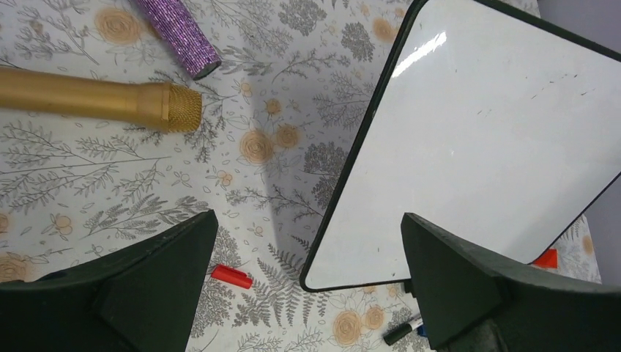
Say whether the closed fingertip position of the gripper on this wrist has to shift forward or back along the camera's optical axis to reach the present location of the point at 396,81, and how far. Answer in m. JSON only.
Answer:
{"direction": "forward", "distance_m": 0.067}

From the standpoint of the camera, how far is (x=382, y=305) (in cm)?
40.1

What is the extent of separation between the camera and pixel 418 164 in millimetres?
274

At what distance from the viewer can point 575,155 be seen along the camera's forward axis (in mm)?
351

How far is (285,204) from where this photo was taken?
364 mm

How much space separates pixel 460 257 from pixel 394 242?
0.834 ft

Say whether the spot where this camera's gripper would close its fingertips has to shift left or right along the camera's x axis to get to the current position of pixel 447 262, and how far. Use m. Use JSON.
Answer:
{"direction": "right", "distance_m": 0.044}

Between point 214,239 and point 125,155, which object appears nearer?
point 214,239

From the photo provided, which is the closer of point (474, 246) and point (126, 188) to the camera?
point (474, 246)

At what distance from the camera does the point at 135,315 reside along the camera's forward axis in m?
0.081

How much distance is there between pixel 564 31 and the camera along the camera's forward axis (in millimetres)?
239

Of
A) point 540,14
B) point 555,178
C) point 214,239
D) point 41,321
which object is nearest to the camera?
point 41,321

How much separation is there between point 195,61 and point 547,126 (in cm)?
35.1

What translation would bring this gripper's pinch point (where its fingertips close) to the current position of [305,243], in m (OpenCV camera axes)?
(-0.006, 0.056, 0.217)

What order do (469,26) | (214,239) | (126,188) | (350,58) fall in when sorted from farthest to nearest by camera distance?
(350,58)
(126,188)
(469,26)
(214,239)

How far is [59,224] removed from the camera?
0.873 feet

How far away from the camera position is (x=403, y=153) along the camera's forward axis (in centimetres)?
26.1

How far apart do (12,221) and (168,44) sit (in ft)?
0.703

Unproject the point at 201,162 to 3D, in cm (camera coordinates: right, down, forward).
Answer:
(-11.5, -1.8, 32.9)

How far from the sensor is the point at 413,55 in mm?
208

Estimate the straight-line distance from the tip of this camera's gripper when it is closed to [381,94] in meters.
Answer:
0.115

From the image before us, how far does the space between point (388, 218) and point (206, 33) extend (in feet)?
0.933

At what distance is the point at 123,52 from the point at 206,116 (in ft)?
0.324

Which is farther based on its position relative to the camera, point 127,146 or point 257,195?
point 257,195

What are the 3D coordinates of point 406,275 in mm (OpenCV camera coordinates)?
(117, 119, 389)

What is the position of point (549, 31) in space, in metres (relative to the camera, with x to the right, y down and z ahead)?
(0.179, -0.111, 0.234)

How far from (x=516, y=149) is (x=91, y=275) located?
0.351 metres
